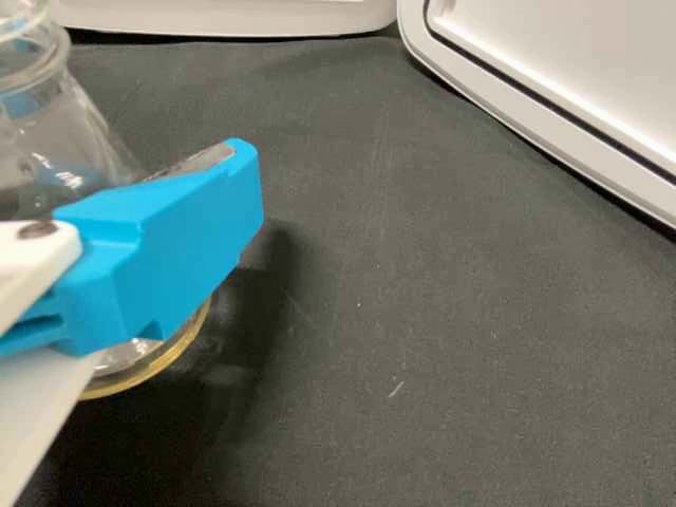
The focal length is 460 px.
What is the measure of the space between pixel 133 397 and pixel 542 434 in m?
0.152

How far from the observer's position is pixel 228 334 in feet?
0.615

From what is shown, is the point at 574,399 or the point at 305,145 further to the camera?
the point at 305,145

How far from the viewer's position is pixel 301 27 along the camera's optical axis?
334 millimetres

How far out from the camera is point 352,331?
0.194 m

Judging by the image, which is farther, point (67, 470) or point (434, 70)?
point (434, 70)

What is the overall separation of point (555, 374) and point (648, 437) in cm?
3.9

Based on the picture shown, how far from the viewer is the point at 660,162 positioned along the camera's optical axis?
23.2cm

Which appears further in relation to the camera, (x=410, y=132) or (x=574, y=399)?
(x=410, y=132)

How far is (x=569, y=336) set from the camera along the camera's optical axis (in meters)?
0.204

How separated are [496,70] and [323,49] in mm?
125

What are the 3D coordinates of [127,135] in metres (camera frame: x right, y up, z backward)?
(-0.114, 0.066, -0.257)

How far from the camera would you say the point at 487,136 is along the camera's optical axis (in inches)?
11.40

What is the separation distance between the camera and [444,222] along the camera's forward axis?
24.0 cm

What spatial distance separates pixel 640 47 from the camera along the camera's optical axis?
22.1cm

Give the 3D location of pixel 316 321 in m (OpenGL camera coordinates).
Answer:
(-0.007, -0.029, -0.195)

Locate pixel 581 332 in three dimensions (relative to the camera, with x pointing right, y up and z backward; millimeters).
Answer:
(110, -35, -206)

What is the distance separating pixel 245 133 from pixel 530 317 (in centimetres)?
18.2

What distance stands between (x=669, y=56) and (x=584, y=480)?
190 millimetres

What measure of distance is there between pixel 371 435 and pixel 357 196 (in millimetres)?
124

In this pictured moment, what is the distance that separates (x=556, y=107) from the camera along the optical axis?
0.263 metres
